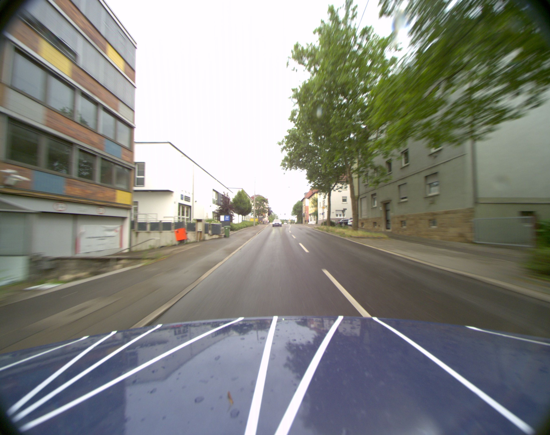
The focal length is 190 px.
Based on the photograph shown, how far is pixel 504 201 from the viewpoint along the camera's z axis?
37.7 ft

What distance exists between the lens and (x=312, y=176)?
23.2 metres

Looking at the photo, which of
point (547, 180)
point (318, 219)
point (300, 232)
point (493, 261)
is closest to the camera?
point (493, 261)

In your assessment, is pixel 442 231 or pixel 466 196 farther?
pixel 442 231

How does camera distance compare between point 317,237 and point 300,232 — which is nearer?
point 317,237

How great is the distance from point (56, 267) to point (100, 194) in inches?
269

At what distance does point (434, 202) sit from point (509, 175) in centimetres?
380

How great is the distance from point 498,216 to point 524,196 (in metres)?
2.06

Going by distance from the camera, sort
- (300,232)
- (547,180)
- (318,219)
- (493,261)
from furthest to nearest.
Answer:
(318,219)
(300,232)
(547,180)
(493,261)

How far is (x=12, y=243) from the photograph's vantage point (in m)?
8.97

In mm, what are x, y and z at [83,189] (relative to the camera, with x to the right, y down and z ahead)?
(-11513, -1798, 11537)

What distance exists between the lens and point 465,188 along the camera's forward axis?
11792 mm

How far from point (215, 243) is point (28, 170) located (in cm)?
938

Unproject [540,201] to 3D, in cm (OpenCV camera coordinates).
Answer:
(1581, -111, 1152)

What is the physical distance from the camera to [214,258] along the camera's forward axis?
8079mm

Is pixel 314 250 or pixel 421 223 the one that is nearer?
pixel 314 250

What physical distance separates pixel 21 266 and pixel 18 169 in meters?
4.42

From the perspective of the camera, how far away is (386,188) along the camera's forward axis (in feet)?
67.1

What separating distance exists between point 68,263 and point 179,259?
4.20 meters

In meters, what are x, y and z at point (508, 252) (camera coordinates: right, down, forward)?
(11.15, 1.58, 9.28)

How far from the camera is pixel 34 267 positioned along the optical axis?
748 cm

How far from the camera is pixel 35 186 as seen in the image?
928 cm

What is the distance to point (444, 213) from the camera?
43.4ft
